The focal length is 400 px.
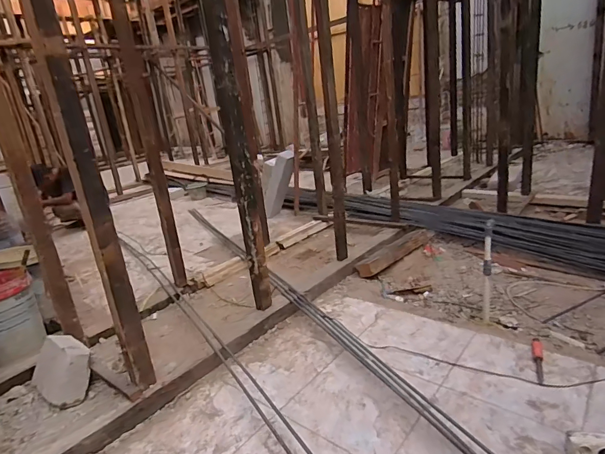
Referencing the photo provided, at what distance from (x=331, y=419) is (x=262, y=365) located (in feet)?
1.297

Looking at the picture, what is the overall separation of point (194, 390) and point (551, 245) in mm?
2098

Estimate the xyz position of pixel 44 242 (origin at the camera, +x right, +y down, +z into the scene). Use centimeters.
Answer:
(-109.9, 6.6, 169.3)

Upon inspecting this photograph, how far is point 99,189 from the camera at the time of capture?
4.162 feet

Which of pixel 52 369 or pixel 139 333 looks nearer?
pixel 139 333

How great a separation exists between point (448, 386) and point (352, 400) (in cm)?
33.5

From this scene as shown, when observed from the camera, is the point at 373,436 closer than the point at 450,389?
Yes

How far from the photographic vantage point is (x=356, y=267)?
225.1 cm

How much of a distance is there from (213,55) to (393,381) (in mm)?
1384

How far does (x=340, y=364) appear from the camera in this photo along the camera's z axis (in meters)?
1.550

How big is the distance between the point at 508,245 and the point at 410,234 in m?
0.570

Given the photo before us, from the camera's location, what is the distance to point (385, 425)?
124.2 cm

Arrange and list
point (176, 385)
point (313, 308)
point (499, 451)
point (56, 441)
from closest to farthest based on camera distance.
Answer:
1. point (499, 451)
2. point (56, 441)
3. point (176, 385)
4. point (313, 308)

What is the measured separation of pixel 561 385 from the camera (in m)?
1.304

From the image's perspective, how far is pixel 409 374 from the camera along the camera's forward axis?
1416mm

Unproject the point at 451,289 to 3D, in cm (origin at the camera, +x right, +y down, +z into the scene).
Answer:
(80.1, 33.7, 214.0)

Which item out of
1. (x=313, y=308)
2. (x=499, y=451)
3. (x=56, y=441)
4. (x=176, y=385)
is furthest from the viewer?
(x=313, y=308)

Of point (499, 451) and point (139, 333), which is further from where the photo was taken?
point (139, 333)

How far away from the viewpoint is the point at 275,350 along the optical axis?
5.529ft

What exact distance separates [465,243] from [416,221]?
353 millimetres

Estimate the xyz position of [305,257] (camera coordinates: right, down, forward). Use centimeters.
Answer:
(2.2, 20.3, 261.9)

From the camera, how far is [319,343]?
5.531 ft

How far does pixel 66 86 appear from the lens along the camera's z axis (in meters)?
1.140
